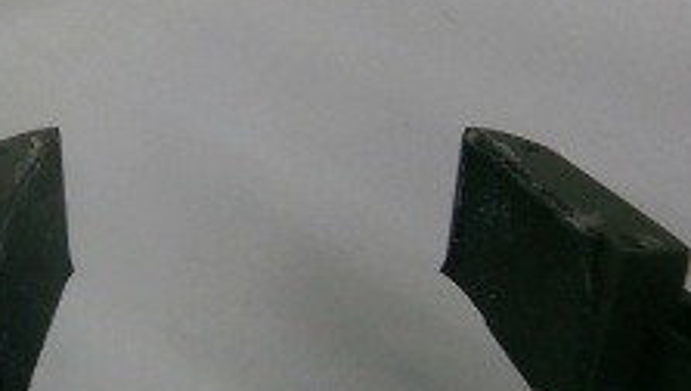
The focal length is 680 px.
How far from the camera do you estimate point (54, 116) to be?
16.4 cm

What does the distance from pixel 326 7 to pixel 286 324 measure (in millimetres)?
89

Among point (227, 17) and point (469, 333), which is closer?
point (469, 333)

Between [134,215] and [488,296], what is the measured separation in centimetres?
8.9

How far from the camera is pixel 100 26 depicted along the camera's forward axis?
0.179 metres

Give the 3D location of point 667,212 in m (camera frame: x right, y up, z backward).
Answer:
(0.066, -0.003, -0.156)

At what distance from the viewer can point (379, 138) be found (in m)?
0.162

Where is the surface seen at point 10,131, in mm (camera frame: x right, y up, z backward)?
(-86, 16, -162)

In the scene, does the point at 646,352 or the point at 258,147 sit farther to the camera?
the point at 258,147

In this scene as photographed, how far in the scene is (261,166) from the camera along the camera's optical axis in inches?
6.20

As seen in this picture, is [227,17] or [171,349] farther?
[227,17]

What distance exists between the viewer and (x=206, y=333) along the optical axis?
139 millimetres

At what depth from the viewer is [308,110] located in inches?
6.53

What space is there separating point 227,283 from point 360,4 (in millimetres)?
86

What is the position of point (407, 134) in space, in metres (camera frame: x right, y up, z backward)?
(0.014, 0.014, -0.163)

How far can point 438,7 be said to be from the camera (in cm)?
18.3

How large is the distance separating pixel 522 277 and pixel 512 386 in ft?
0.178

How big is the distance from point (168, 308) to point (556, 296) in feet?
0.283

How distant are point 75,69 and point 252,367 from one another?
9.4 centimetres

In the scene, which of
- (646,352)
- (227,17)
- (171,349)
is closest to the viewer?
(646,352)

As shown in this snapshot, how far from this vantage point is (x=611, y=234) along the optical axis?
0.075 m

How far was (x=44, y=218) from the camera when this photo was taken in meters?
0.081

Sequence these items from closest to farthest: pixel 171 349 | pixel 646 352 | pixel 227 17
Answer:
pixel 646 352 < pixel 171 349 < pixel 227 17
